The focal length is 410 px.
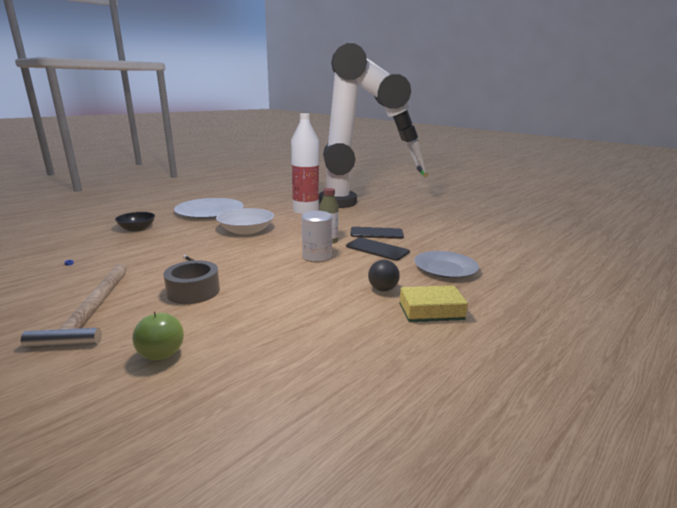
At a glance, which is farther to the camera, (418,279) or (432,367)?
(418,279)

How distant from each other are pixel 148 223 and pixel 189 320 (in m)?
0.537

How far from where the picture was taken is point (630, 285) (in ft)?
3.032

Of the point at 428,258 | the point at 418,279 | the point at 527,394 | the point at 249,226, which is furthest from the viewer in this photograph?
the point at 249,226

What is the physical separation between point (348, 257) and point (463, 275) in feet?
0.925

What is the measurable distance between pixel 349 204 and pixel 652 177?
163.6 centimetres

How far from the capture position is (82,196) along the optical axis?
1.504 metres

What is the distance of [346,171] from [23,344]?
1.001 meters

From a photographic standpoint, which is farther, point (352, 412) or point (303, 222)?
point (303, 222)

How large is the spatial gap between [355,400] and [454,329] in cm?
26.1

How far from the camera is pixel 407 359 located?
0.662 meters

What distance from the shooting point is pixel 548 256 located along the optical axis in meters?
1.075

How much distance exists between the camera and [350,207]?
1.453 m

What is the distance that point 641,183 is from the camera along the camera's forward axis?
6.277 ft

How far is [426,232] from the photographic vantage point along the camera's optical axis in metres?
1.225

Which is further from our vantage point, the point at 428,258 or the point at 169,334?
the point at 428,258

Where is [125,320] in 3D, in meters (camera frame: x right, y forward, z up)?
(-0.385, 0.750, -0.120)

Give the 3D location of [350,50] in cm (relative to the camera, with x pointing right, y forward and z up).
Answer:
(3.7, 125.6, 61.7)

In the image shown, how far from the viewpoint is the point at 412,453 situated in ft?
1.623

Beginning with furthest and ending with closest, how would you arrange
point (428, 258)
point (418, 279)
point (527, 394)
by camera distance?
point (428, 258)
point (418, 279)
point (527, 394)

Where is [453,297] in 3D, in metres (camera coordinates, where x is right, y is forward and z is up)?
(0.215, 0.779, -0.082)

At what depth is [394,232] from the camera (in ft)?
3.919

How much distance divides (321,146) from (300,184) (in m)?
1.537
